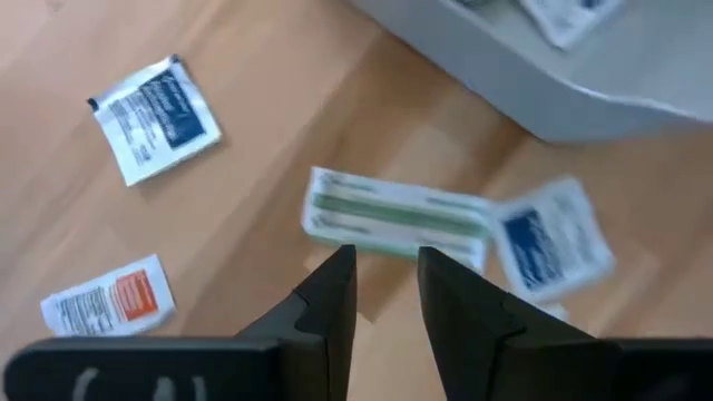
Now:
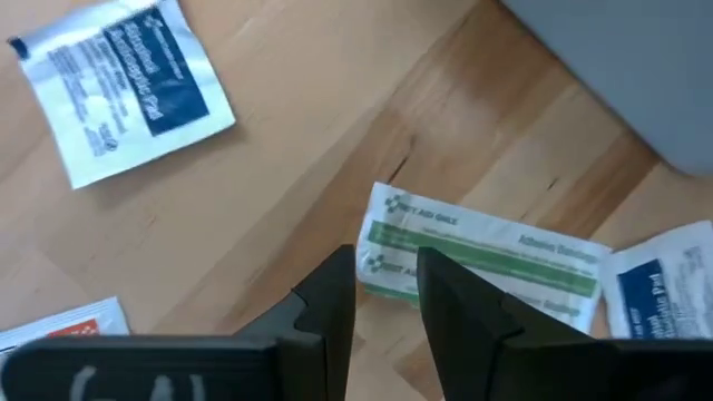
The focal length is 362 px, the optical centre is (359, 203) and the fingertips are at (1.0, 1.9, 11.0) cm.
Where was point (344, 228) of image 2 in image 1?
[297, 200]
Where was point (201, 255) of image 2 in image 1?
[206, 223]
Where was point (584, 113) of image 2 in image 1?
[467, 105]
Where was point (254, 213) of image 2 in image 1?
[238, 194]
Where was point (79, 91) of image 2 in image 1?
[127, 126]
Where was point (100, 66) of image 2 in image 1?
[138, 109]
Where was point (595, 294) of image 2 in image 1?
[485, 236]
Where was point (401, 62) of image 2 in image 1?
[327, 85]
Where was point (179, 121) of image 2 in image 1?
[187, 139]
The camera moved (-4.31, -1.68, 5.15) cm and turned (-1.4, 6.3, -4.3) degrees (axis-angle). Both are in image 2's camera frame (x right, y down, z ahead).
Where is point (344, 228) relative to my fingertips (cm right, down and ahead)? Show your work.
Same point in image 1: (297, 200)
Lens distortion: small
Without the rotation = (297, 200) rotated by (1.4, -6.3, 4.3) degrees = (256, 185)
Parallax in x = 256 - 344 = -88 px
Pixels from centre = 256 - 359 = -103 px
Depth = (focal length * move right - pixels from centre * move ahead) / parallax = (362 * (-4.31) - (-103) * 5.15) / (-88) = (-1560.22 - (-530.45)) / (-88) = -1029.77 / (-88) = 11.7 cm
Right of the camera = (x - centre x) * depth / focal length = (344 - 359) * 11.7 / 362 = -0.5 cm
Down from the camera = (y - centre y) * depth / focal length = (228 - 203) * 11.7 / 362 = 0.8 cm
From the fingertips = (right, down, depth) - fingertips = (-0.5, 0.8, 11.7) - (1.0, 1.9, 11.0) = (-1.5, -1.1, 0.7) cm
Between the fingers? maybe
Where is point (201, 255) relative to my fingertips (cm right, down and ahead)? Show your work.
Same point in image 1: (206, 223)
Lens distortion: small
Without the rotation = (206, 223) rotated by (1.4, -6.3, 4.3) degrees = (156, 201)
Parallax in y = 201 - 255 = -54 px
Pixels from centre = 201 - 203 = -2 px
Depth = (focal length * move down - pixels from centre * move ahead) / parallax = (362 * (-1.68) - (-2) * 5.15) / (-54) = (-608.16 - (-10.3)) / (-54) = -597.86 / (-54) = 11.1 cm
Right of the camera = (x - centre x) * depth / focal length = (201 - 359) * 11.1 / 362 = -4.8 cm
Down from the camera = (y - centre y) * depth / focal length = (255 - 203) * 11.1 / 362 = 1.6 cm
From the fingertips = (right, down, depth) - fingertips = (-4.8, 1.6, 11.1) - (1.0, 1.9, 11.0) = (-5.8, -0.3, 0.1) cm
Between the fingers? no
